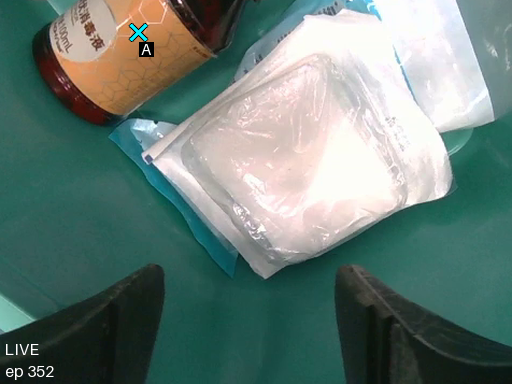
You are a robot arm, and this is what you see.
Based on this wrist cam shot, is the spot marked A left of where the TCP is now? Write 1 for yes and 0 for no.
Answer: 1
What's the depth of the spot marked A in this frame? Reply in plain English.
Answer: It's roughly 14.4 cm from the lens.
